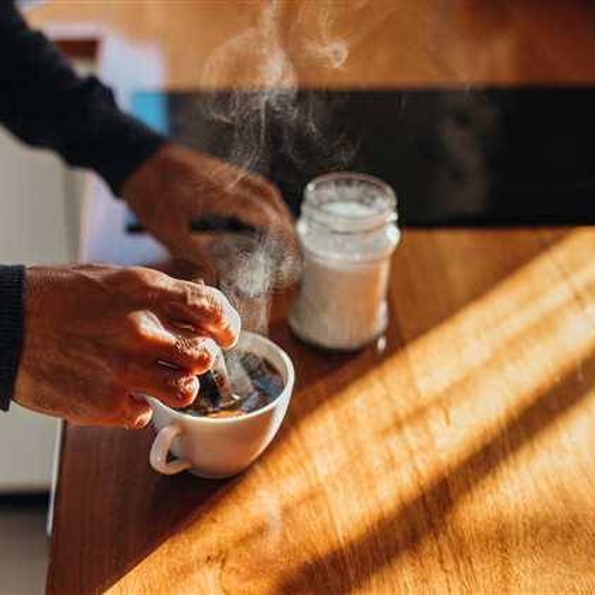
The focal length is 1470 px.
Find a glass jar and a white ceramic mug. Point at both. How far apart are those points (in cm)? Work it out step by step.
Glass jar: pixel (345, 260), depth ≈ 102.1 cm
White ceramic mug: pixel (222, 431), depth ≈ 91.0 cm
Gap across the image ≈ 14.3 cm
Depth gap = 102.1 − 91.0 = 11.1 cm
Straight-line distance = √(gap across the image² + depth gap²) = √(14.3² + 11.1²) = 18.1 cm
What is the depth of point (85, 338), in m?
0.872
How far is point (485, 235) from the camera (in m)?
1.195
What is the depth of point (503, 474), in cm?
94.3
